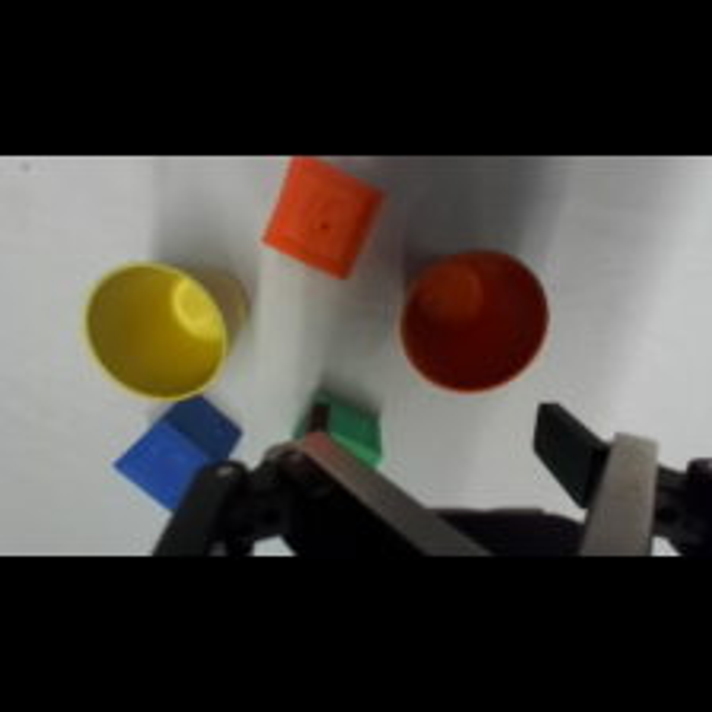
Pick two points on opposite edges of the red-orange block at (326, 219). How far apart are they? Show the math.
Physical span ≈ 5.2 cm
Endpoints: (281, 198), (365, 237)
Apparent span = √((365 − 281)² + (237 − 198)²) = 93 px
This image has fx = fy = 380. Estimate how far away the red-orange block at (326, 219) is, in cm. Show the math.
Distance from the camera = focal length × physical span / apparent span = 380 × 5.2 / 93 = 21.2 cm
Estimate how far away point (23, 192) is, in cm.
26.2
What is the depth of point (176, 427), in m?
0.267
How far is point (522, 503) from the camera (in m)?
0.338
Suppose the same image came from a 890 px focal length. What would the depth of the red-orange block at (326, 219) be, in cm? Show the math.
Distance from the camera = focal length × physical span / apparent span = 890 × 5.2 / 93 = 49.8 cm
